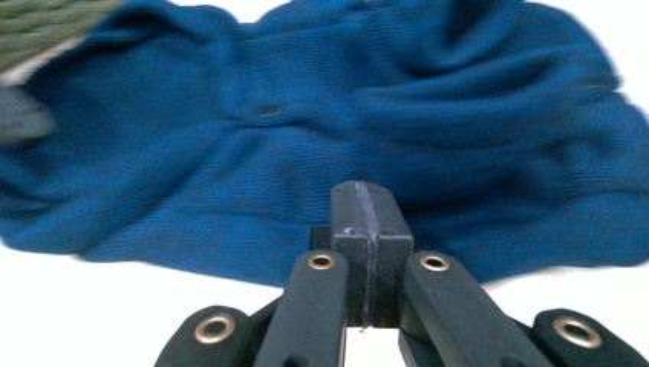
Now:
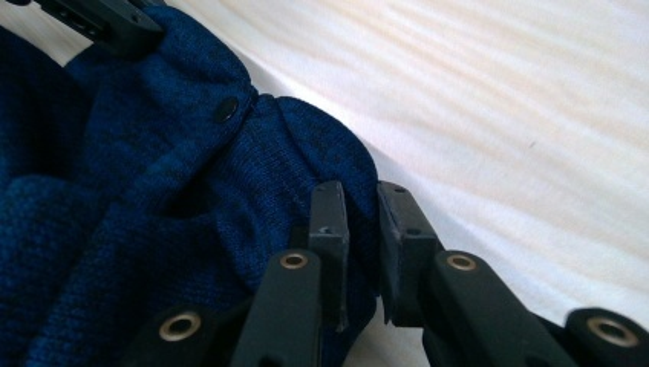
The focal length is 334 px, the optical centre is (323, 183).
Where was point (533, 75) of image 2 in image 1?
[622, 53]
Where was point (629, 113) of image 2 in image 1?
out of view
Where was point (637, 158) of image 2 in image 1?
out of view
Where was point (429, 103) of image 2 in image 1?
hidden
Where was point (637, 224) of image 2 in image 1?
out of view
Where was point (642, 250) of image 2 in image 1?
out of view
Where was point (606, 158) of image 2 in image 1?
out of view
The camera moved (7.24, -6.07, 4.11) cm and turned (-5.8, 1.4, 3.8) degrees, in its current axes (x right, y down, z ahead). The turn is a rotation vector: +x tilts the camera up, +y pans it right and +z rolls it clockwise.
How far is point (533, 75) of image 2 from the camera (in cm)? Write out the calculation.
Same point in image 1: (622, 53)
Lens distortion: small
Corrected for the turn = (622, 53) rotated by (5.8, -1.4, -3.8) degrees = (611, -5)
Disparity in y = -5 - 75 = -80 px
Pixels from centre = -5 - 183 = -188 px
Depth = (focal length * move down - pixels from centre * move ahead) / disparity = (334 * (-6.07) - (-188) * 4.11) / (-80) = (-2027.38 - (-772.68)) / (-80) = -1254.7 / (-80) = 15.7 cm
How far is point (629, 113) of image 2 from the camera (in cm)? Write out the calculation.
Same point in image 1: out of view, so can't triangulate
Estimated depth ≈ 14.3 cm
